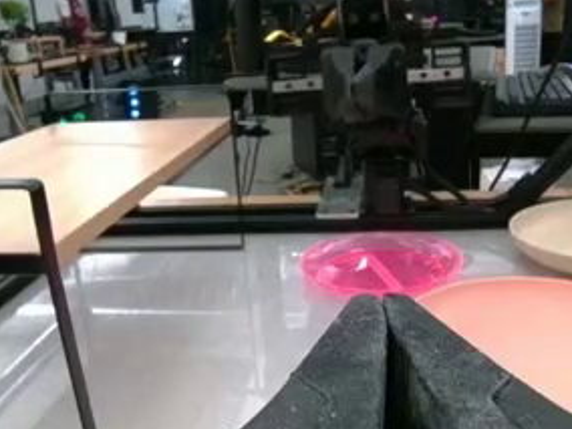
Query: Pixel (x=355, y=103) from pixel (x=65, y=238), distance in millimeters?
Result: 286 millimetres
Query: What distance separates pixel (x=65, y=238) from the camera in millimeters?
Result: 333 millimetres
Query: What's the range from the camera to pixel (x=107, y=337) in millimeters?
Result: 543 millimetres
